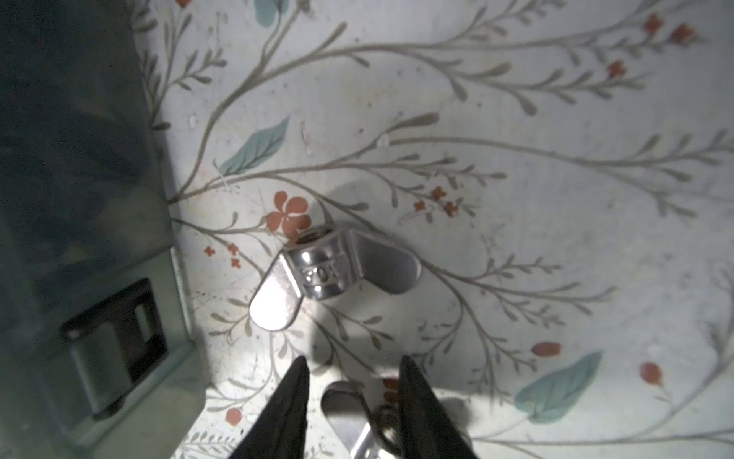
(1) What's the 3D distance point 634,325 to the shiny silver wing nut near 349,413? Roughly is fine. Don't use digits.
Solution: ninety-eight millimetres
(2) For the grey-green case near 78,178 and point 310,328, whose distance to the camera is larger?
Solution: point 310,328
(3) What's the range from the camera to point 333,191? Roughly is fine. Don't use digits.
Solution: eighty-three millimetres
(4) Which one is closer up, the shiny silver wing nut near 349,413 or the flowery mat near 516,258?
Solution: the flowery mat
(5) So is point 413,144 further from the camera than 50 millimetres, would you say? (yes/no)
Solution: yes
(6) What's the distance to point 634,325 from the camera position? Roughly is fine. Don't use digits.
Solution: seventy-eight millimetres
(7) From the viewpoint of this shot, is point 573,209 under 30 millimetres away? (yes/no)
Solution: no
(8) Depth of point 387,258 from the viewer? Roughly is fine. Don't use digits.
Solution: seventy-seven millimetres
